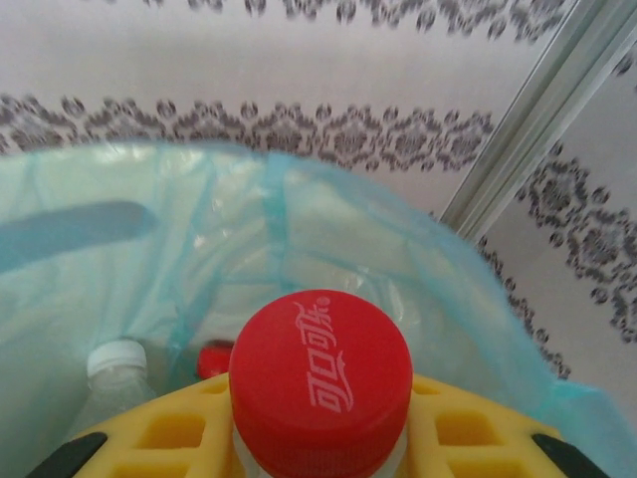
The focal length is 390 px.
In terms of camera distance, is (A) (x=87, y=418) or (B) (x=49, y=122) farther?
(B) (x=49, y=122)

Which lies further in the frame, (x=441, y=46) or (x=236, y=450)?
(x=441, y=46)

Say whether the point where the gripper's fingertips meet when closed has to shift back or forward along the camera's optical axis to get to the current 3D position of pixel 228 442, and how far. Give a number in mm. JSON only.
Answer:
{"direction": "back", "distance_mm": 25}

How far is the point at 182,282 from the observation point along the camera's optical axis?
8.21 inches

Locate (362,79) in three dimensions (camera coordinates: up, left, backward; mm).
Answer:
(125, -34, -299)

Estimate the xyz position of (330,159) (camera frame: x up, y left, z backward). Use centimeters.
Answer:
(7.6, -1.1, -35.7)

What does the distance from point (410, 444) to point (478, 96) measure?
0.335 m

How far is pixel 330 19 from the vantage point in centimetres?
25.8

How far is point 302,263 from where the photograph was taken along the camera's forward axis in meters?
0.186

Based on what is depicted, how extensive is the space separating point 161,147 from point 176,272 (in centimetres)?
7.2

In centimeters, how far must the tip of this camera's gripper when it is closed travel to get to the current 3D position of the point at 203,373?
18.4

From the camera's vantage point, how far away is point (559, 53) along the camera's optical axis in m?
0.306

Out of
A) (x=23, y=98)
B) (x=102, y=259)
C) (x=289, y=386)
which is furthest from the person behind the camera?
(x=23, y=98)

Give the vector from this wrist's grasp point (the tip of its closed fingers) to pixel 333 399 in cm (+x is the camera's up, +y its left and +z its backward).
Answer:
(0.9, -0.2, 2.8)

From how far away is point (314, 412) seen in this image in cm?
6.3

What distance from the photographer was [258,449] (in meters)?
0.068

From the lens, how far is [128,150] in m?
0.153

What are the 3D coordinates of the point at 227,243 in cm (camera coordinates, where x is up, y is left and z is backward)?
(0.0, 4.4, -18.8)

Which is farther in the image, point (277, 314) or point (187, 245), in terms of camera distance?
point (187, 245)

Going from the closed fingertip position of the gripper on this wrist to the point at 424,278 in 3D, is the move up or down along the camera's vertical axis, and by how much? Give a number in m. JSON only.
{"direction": "up", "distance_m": 0.022}

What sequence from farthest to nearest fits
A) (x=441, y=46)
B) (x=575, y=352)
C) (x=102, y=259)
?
(x=575, y=352), (x=441, y=46), (x=102, y=259)

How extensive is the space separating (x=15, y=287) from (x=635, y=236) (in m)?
0.392

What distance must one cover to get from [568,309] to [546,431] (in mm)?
342

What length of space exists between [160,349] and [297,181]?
0.161m

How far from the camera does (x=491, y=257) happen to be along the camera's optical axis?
1.442 ft

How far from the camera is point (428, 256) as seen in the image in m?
0.142
